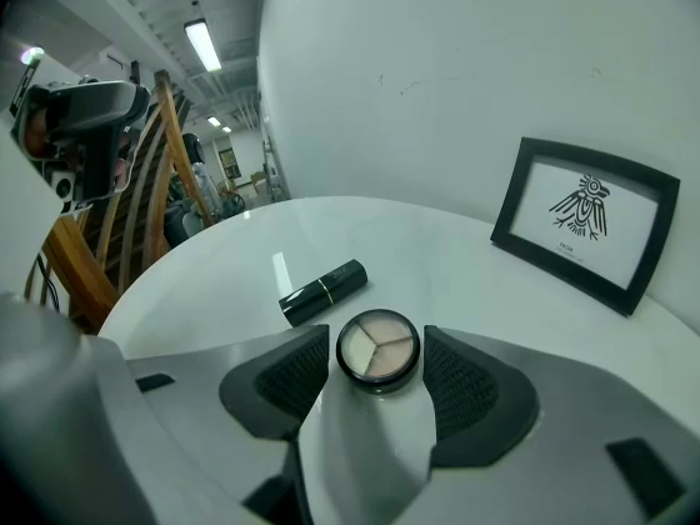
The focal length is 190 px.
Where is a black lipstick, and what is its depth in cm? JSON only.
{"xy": [323, 293], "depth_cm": 14.2}
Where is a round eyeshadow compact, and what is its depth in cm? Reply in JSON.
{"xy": [379, 350], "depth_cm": 10.9}
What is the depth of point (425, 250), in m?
0.194
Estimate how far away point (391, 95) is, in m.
0.288
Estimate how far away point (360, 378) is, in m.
0.096
